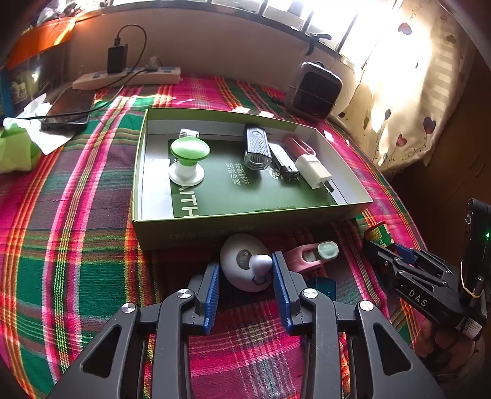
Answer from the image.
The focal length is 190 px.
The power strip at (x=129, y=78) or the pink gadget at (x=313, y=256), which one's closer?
The pink gadget.
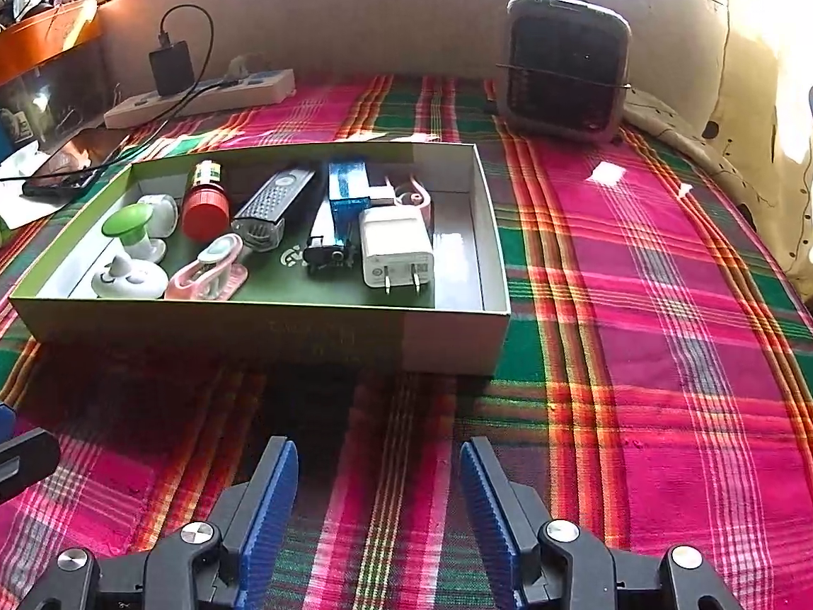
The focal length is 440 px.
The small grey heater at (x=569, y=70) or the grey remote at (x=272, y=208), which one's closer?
The grey remote.
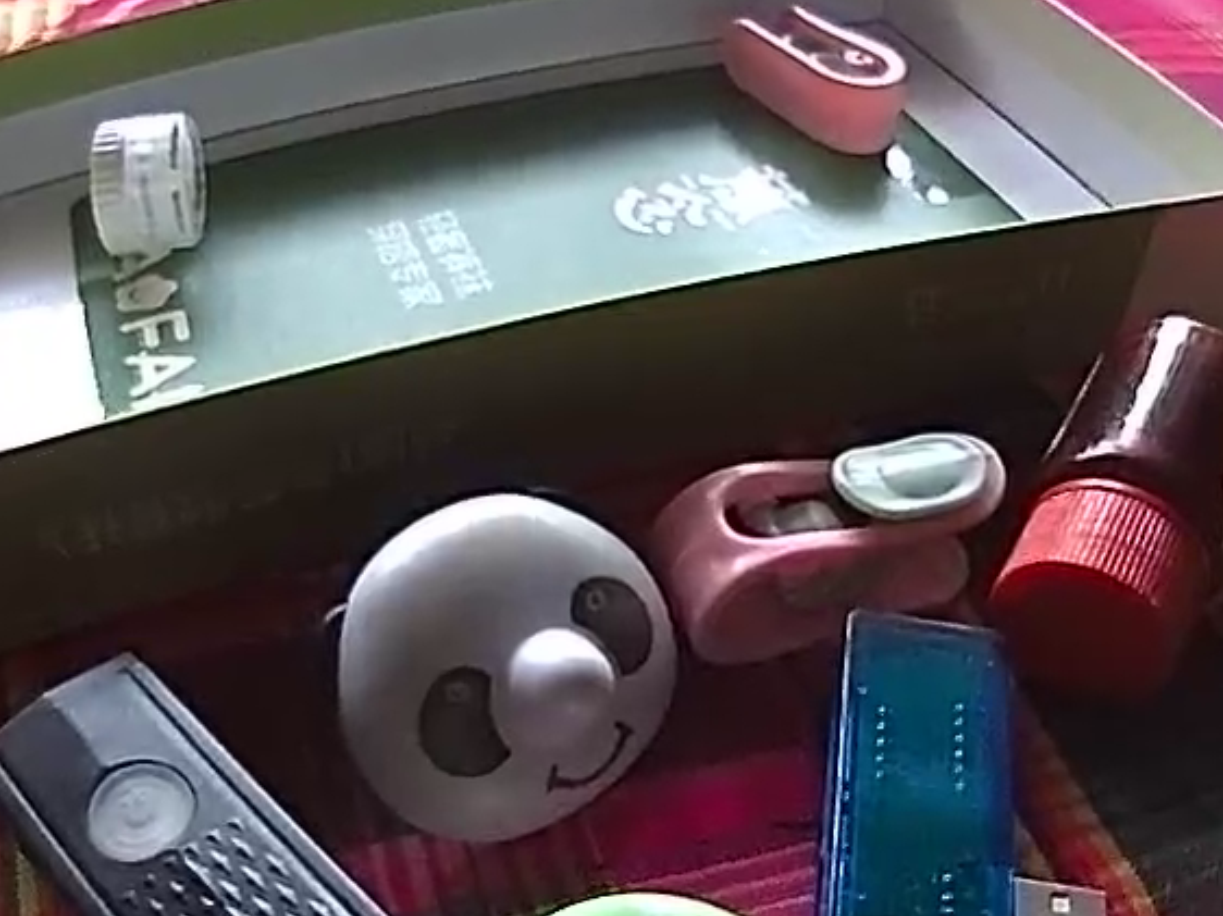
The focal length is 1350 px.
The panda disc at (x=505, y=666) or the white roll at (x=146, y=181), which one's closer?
The panda disc.
